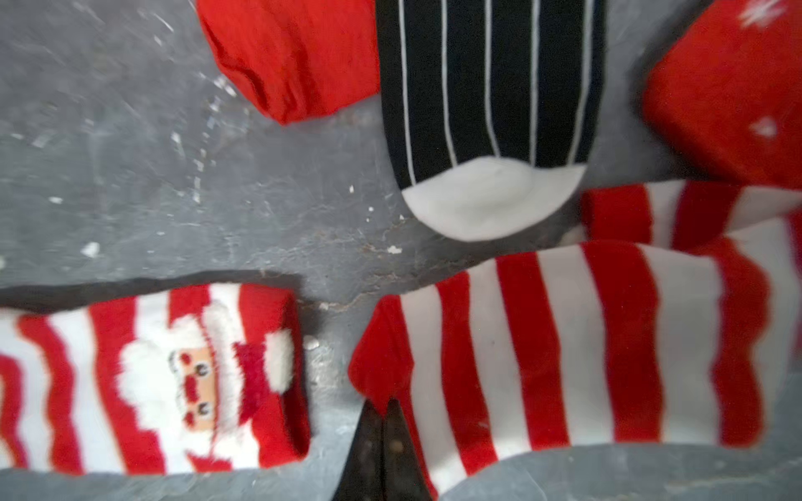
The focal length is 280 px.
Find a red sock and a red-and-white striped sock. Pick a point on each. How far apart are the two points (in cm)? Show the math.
Red sock: pixel (296, 53), depth ≈ 11.4 cm
Red-and-white striped sock: pixel (154, 383), depth ≈ 12.4 cm
Gap across the image ≈ 14.6 cm
Depth gap = 12.4 - 11.4 = 1.0 cm
Straight-line distance = √(gap across the image² + depth gap²) = √(14.6² + 1.0²) = 14.6 cm
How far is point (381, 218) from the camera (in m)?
0.124
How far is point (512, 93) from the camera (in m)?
0.104
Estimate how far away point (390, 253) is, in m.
0.125
